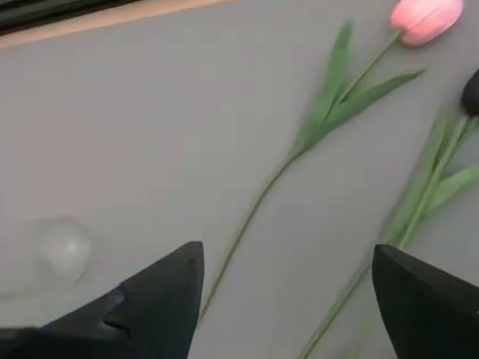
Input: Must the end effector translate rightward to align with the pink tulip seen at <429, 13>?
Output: yes
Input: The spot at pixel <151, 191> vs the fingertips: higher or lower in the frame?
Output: The spot at pixel <151, 191> is higher in the frame.
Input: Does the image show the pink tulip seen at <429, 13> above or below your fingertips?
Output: The pink tulip seen at <429, 13> appears above the fingertips in the image.
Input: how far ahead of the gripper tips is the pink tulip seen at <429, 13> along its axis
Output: Looks like 18.2 cm.
